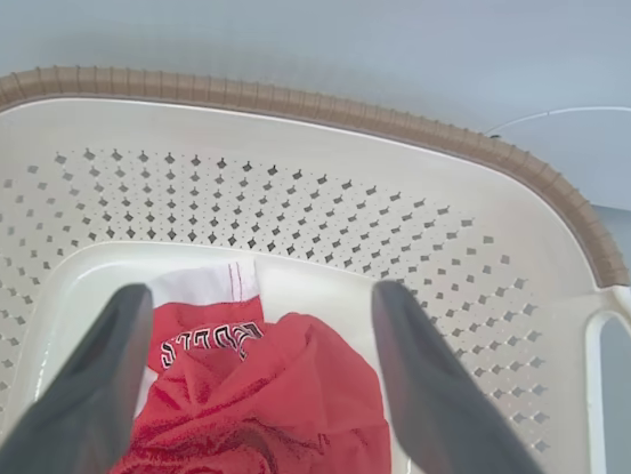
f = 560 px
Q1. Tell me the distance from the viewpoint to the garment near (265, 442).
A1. 27.0 centimetres

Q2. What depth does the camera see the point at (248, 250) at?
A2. 35.8 centimetres

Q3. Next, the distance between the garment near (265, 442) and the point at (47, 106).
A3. 18.4 centimetres

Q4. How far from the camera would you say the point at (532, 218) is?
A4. 26.8 centimetres

